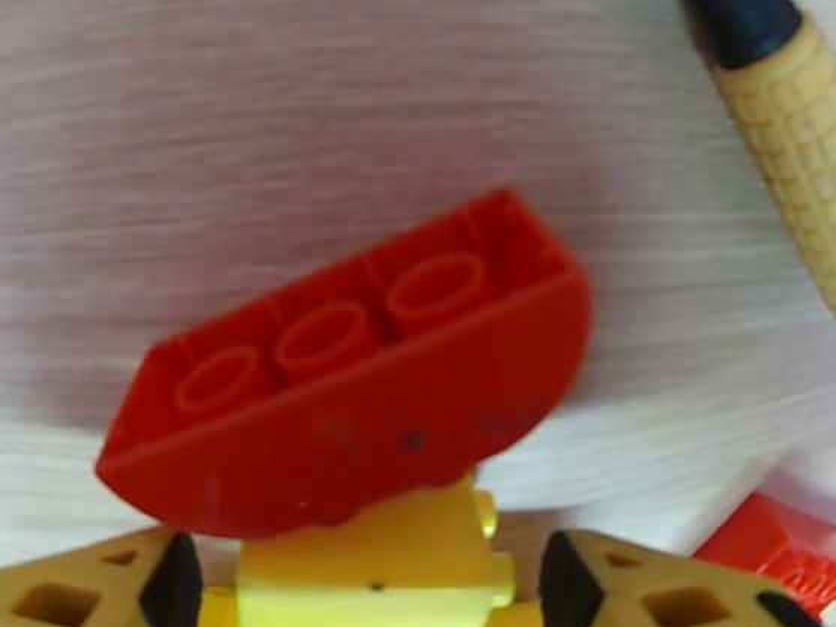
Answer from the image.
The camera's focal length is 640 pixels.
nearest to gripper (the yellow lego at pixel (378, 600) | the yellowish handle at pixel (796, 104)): The yellow lego.
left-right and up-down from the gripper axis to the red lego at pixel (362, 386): Left: 3 mm / up: 41 mm.
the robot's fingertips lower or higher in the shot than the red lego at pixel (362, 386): Lower.
